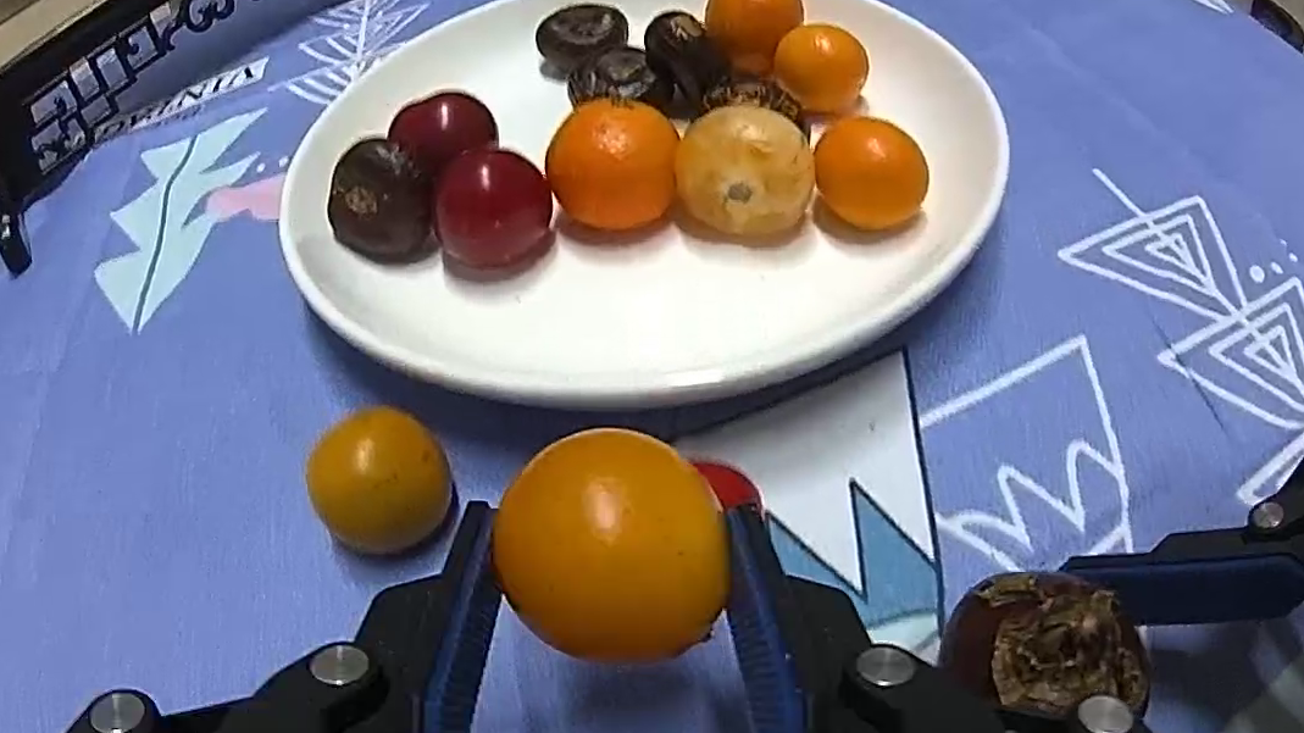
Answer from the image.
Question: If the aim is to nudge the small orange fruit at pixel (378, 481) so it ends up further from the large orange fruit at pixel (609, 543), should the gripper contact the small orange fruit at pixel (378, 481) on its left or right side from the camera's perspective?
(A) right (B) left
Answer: (A)

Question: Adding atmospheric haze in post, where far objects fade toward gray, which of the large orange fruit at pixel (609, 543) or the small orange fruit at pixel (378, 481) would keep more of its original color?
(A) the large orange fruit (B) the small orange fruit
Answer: (A)

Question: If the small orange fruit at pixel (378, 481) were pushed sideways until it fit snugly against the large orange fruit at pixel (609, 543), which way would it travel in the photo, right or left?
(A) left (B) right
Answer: (B)

